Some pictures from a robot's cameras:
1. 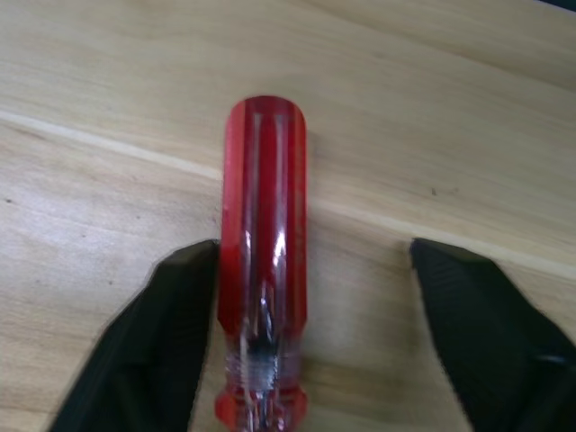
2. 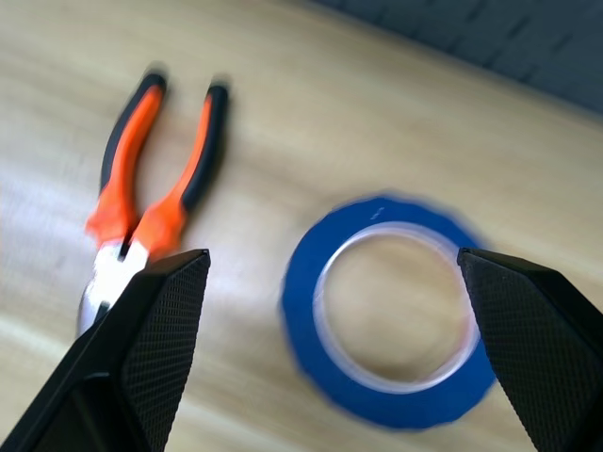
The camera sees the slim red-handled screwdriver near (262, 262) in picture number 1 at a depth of 87 mm.
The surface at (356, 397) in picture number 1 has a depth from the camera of 96 mm.
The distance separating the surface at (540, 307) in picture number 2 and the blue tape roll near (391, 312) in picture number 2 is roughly 136 mm.
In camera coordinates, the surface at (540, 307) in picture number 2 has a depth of 69 mm.
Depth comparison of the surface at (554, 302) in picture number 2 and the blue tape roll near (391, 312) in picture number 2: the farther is the blue tape roll near (391, 312) in picture number 2.
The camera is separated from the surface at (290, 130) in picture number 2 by 231 mm.
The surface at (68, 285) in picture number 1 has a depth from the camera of 98 mm.
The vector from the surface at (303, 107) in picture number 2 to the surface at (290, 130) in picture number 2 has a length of 20 mm.
